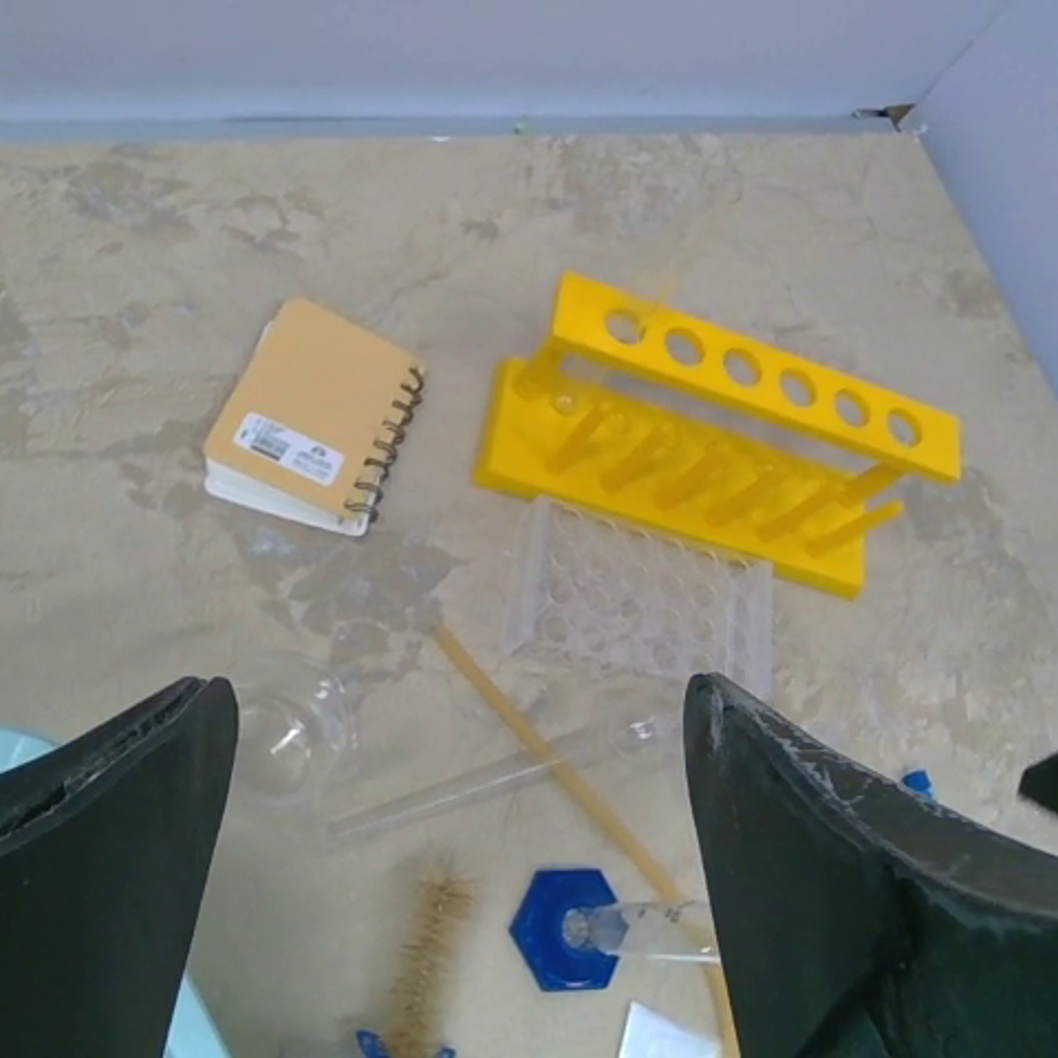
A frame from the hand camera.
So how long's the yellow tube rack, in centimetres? 22.8 centimeters
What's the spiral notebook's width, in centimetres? 8.4 centimeters
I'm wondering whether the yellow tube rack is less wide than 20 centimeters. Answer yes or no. yes
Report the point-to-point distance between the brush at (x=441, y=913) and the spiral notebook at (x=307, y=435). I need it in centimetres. 23.0 centimeters
